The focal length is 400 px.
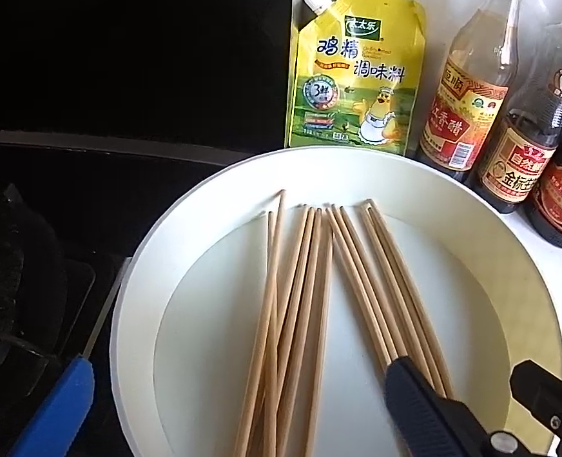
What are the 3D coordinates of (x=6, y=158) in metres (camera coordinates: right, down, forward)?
(-0.334, -0.092, 0.397)

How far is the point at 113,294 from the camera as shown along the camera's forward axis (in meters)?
0.30

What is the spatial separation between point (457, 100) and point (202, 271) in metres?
0.26

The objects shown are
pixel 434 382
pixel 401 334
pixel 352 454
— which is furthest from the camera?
pixel 401 334

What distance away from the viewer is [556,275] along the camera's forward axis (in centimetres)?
34.3

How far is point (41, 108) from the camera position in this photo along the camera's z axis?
1.261 ft

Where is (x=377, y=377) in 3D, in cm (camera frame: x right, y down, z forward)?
(6.7, 9.9, 24.9)

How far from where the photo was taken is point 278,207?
0.32 metres

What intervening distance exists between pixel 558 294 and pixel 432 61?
10.52 inches

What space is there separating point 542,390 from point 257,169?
234 millimetres

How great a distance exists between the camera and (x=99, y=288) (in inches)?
11.71

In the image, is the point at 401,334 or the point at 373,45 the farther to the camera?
the point at 373,45

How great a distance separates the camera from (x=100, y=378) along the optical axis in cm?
25.2

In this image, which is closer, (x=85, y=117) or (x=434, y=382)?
(x=434, y=382)

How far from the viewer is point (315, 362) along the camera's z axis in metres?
0.25

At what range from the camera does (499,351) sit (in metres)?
0.26

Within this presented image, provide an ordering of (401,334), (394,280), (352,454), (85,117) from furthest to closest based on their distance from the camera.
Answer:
(85,117)
(394,280)
(401,334)
(352,454)

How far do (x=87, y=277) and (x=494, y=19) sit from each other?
40.9 cm

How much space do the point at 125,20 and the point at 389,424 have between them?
0.38m

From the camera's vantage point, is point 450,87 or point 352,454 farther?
point 450,87

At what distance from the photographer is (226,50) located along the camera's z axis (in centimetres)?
31.1

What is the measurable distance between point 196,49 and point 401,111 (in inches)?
8.30

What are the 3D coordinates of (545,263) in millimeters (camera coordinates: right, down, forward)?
(284, 33, 351)
